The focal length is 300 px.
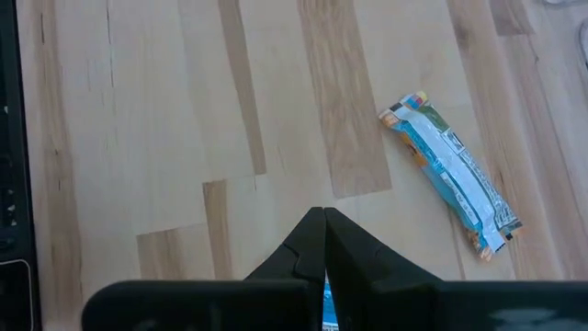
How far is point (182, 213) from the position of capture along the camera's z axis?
191 mm

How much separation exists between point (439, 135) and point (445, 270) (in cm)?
9.9

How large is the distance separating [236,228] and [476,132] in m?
0.20

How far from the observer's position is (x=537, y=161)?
0.817ft

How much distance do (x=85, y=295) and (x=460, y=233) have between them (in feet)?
0.84

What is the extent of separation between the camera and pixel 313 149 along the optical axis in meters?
0.21

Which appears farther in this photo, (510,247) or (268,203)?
(510,247)

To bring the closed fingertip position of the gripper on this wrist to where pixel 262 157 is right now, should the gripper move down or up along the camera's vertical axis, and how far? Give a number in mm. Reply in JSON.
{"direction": "up", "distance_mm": 25}

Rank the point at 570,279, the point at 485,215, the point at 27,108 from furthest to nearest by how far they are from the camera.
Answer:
the point at 570,279, the point at 485,215, the point at 27,108

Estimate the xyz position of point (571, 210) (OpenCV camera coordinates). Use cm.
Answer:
(23.1, 3.6, 24.8)

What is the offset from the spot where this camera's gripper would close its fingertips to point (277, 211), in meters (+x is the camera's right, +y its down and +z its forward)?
(-0.023, 0.012, 0.093)

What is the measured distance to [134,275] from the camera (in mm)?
180

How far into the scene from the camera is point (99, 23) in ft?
0.66

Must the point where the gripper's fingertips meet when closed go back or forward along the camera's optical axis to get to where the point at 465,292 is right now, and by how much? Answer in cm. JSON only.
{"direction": "back", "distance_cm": 7.4}

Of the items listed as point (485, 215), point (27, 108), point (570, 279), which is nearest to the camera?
point (27, 108)

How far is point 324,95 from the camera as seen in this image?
222mm

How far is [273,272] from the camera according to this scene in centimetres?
6.1

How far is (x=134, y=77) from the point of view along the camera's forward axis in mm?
199

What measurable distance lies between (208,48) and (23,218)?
15.4 centimetres

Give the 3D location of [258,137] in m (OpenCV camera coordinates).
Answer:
(-0.026, -0.021, 0.208)

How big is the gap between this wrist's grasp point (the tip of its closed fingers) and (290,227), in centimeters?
9.7

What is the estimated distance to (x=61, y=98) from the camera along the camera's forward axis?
0.618 ft

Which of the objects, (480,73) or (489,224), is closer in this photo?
(489,224)

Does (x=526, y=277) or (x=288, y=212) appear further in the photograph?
(x=526, y=277)

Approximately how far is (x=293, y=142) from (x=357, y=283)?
0.15 meters

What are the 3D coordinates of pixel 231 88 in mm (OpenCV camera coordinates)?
(-45, -55, 210)

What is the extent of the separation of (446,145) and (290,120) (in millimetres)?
114
